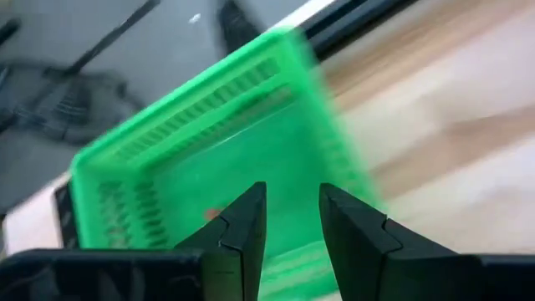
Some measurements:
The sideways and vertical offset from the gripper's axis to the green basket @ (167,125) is 6.8 centimeters to the left and 1.8 centimeters up.
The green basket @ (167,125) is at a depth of 15.3 centimeters.
